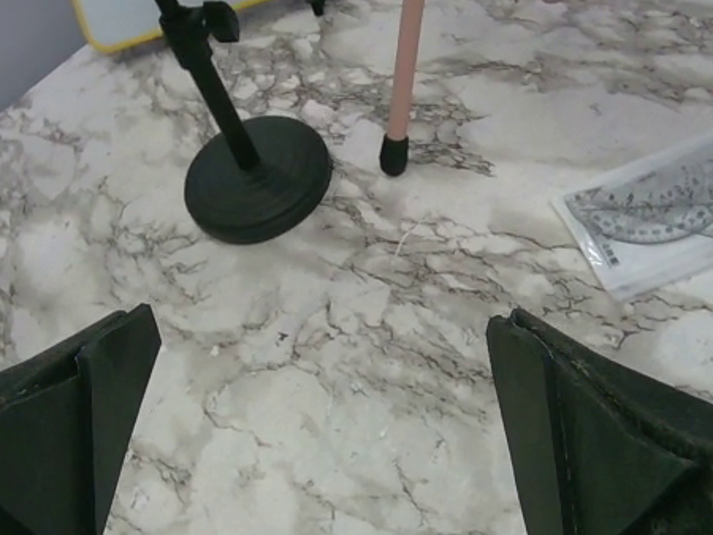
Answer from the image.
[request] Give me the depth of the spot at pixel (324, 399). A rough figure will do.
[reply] 35 cm
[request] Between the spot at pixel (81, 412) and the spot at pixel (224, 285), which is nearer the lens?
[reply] the spot at pixel (81, 412)
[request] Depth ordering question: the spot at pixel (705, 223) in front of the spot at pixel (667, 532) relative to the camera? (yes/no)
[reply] no
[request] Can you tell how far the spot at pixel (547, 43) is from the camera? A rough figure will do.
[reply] 46 cm
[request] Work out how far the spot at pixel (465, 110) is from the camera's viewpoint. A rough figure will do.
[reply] 45 cm
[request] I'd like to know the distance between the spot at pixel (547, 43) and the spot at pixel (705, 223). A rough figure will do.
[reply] 20 cm
